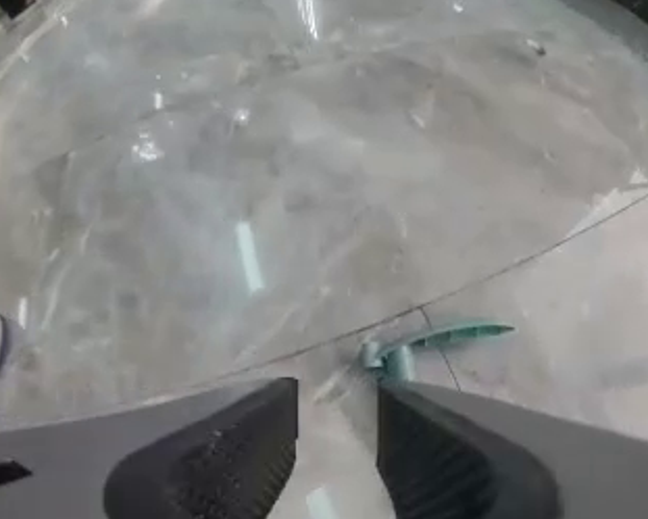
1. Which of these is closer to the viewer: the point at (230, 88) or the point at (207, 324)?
the point at (207, 324)
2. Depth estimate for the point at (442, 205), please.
0.314 meters
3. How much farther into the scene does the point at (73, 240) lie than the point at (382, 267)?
0.046 meters
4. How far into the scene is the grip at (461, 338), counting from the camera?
0.256 meters
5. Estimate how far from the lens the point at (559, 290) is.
0.263 meters
